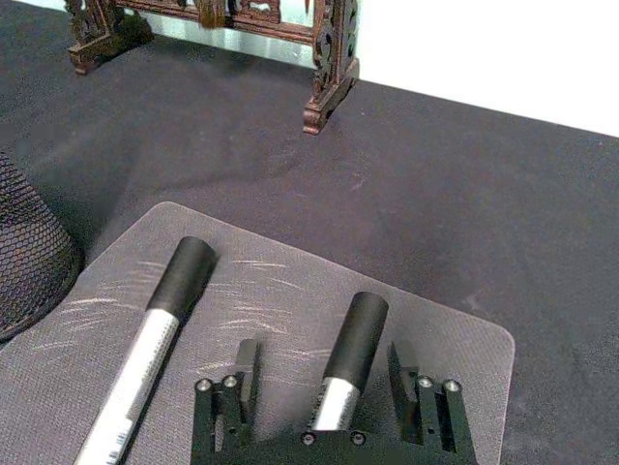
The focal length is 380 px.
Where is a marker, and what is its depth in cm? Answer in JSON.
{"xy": [354, 335], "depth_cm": 17.1}
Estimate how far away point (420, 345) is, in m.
0.190
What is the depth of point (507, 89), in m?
0.316
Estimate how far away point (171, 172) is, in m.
0.278
